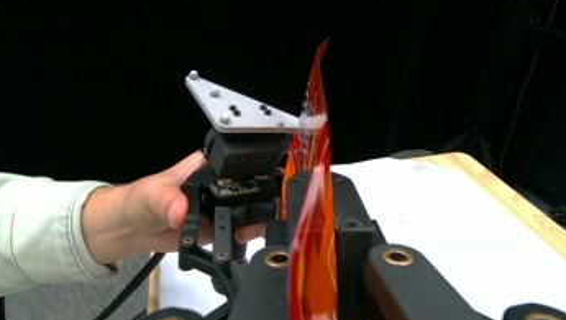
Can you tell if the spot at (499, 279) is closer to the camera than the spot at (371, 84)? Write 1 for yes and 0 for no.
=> 1
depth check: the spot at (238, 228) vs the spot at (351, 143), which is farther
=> spot at (351, 143)
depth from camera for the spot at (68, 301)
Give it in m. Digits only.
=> 1.160
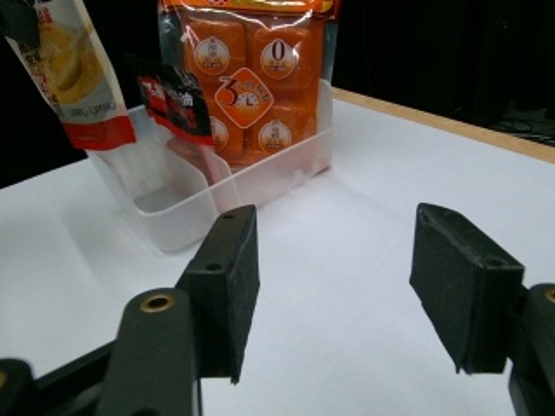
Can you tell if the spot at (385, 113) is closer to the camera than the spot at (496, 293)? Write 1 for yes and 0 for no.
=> 0
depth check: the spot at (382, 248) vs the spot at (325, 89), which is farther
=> spot at (325, 89)
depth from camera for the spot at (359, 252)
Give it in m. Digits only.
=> 0.312
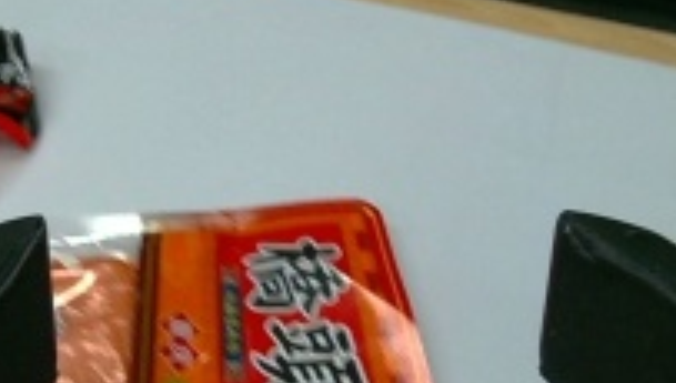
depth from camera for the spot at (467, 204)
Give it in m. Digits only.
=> 0.296
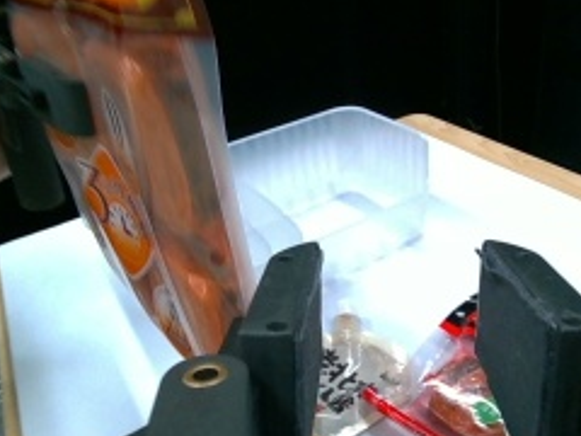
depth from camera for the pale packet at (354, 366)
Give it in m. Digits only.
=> 0.351
